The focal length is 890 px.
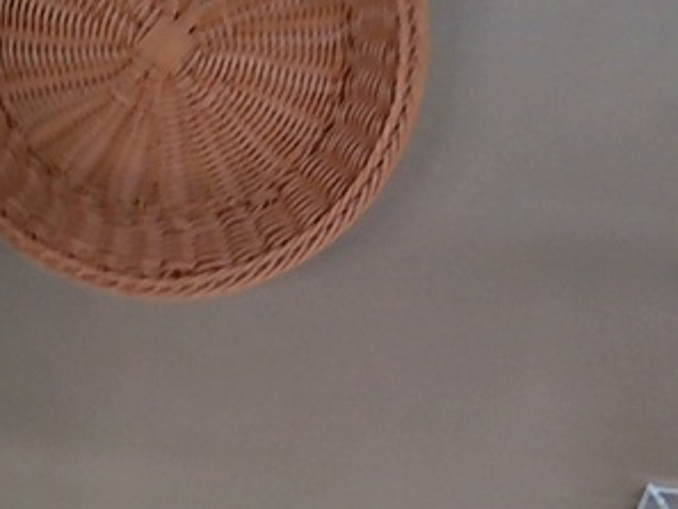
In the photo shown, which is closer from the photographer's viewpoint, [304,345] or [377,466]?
[304,345]

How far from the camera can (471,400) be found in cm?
64.9

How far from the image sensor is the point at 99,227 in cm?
54.5

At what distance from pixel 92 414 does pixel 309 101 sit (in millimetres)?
276

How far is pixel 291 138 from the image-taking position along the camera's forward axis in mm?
549

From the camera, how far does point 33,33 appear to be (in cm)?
51.0

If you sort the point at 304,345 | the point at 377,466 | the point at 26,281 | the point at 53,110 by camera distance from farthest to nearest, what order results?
1. the point at 377,466
2. the point at 304,345
3. the point at 26,281
4. the point at 53,110

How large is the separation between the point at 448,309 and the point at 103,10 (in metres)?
0.300

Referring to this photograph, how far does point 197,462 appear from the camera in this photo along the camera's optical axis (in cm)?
64.8

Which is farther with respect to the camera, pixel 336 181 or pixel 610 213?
pixel 610 213

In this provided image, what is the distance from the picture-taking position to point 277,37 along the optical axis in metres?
0.524

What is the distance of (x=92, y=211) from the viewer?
1.796 feet

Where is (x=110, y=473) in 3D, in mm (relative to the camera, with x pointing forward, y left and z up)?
(646, 171, -165)

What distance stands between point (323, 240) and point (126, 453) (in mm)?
241

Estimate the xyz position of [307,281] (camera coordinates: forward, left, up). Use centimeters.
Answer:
(60.1, 2.3, -1.9)

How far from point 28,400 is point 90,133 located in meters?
0.210

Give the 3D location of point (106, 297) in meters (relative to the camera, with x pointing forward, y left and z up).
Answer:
(0.591, 0.159, -0.030)

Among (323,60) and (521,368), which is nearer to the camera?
(323,60)

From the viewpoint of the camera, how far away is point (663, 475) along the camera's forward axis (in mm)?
689

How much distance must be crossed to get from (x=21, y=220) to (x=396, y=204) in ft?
0.781

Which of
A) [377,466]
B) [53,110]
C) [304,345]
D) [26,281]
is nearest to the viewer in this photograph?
[53,110]

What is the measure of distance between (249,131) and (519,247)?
0.646 ft

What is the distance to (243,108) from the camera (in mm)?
539
